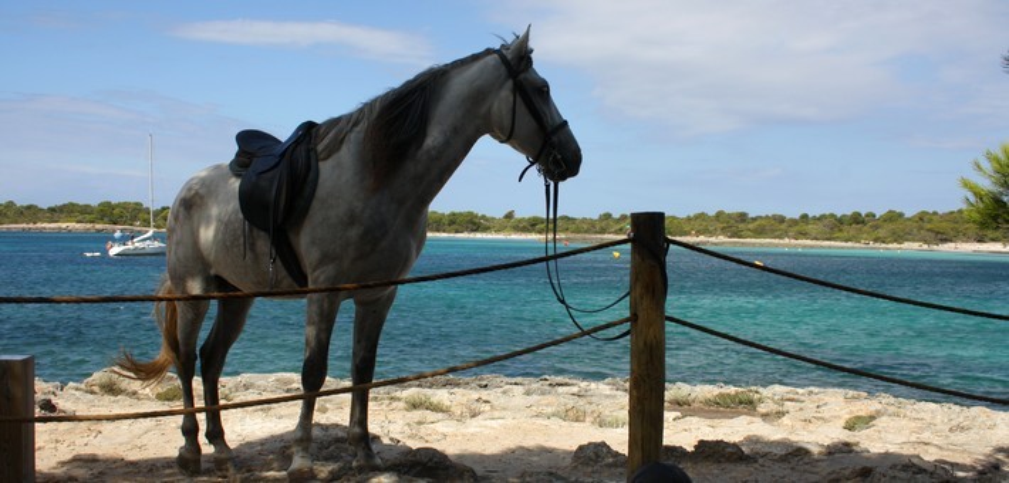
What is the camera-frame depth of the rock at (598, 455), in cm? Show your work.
Opposite edges: (571, 455), (626, 456)
Actual size across the view ≈ 35.2 cm
Size in pixels = √((626 − 571)² + (456 − 455)²) = 55 px
Focal length ≈ 810 px
Distance from the camera = focal length × actual size / size in pixels = 810 × 35.2 / 55 = 518.4 cm
